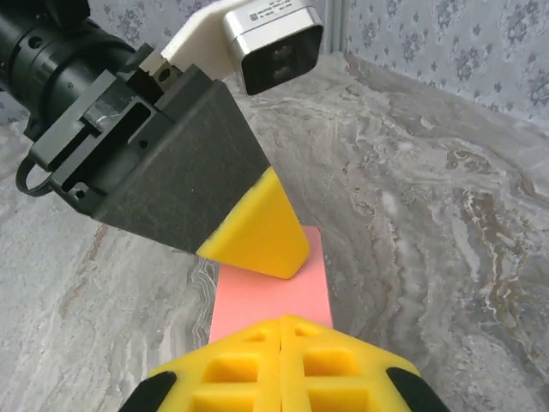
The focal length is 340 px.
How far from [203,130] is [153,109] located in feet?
0.071

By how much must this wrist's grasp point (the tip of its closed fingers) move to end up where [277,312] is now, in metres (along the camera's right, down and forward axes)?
(0.000, 0.000, 0.020)

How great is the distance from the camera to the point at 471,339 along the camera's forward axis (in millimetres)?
208

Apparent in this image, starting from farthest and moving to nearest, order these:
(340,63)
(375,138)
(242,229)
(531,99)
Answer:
(340,63) > (531,99) > (375,138) > (242,229)

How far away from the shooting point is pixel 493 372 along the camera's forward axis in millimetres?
192

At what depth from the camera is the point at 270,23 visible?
5.89 inches

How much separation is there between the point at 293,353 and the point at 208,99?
0.252 feet

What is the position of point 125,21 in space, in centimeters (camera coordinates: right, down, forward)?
(-24.6, -30.3, 54.3)

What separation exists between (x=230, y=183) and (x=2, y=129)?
559 millimetres

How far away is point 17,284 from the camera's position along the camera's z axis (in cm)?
26.2

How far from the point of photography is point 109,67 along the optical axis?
0.485ft

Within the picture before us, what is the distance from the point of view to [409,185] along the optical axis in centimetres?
33.3

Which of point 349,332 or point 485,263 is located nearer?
point 349,332

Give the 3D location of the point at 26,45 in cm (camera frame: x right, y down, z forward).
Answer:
(-10.9, -7.0, 14.5)

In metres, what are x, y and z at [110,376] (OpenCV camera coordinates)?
(-0.101, 0.104, 0.203)

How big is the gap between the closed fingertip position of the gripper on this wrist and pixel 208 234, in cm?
3.5

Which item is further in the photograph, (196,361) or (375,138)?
(375,138)

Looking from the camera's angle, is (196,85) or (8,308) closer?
(196,85)

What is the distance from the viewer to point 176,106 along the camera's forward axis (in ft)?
0.364

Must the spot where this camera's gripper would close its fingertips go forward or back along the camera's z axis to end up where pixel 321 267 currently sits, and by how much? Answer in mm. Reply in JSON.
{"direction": "forward", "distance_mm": 34}

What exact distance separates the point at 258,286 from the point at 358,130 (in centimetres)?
34.9

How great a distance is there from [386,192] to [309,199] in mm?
76

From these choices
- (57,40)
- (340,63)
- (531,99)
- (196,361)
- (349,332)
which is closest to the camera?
(196,361)

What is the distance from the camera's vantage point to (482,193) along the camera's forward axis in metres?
0.318

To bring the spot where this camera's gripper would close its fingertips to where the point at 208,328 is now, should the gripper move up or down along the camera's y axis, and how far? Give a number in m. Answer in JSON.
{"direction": "down", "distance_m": 0.046}

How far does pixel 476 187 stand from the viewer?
12.81 inches

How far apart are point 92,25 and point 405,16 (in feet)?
1.863
